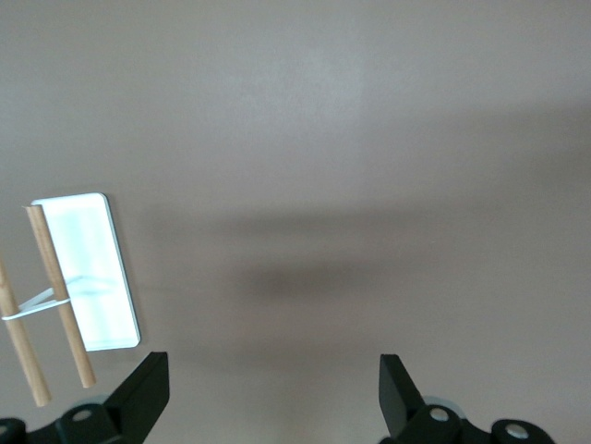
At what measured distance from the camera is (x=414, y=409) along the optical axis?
0.370 feet

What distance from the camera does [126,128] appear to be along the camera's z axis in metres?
0.481

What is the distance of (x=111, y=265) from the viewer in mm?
525

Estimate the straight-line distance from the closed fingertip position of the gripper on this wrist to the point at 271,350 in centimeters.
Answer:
40.9

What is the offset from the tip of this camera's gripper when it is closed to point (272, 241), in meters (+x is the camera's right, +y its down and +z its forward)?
(-0.026, -0.040, 0.347)

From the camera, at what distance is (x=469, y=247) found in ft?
1.653

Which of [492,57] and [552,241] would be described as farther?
[552,241]

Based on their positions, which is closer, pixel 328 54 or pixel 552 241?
pixel 328 54

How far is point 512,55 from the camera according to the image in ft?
1.459

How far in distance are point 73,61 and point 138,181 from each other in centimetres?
17.2

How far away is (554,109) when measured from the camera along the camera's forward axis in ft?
1.501

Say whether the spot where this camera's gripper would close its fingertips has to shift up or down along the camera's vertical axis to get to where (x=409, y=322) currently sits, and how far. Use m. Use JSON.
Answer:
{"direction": "down", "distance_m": 0.081}

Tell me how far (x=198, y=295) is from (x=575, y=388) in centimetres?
59.7

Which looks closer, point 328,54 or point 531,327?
point 328,54

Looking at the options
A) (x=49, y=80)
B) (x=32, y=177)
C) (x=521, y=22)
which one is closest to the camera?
(x=521, y=22)

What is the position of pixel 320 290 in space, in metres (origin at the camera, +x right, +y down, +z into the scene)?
(0.033, 0.095, 0.526)

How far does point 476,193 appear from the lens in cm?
48.6

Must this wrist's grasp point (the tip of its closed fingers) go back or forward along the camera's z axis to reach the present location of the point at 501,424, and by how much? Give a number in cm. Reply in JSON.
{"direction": "back", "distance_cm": 6.5}

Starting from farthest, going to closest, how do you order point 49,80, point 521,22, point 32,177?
point 32,177 → point 49,80 → point 521,22

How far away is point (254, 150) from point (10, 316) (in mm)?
346

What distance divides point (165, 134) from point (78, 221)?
18.3 centimetres

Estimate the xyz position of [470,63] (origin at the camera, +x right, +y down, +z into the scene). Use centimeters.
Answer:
(21.7, -20.5, 44.8)

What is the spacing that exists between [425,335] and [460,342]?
5.5 cm

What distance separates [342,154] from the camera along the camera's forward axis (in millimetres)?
480

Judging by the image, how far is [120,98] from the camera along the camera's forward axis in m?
0.472

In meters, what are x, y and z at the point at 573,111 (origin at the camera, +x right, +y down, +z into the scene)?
(0.355, -0.148, 0.457)

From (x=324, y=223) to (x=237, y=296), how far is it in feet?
0.556
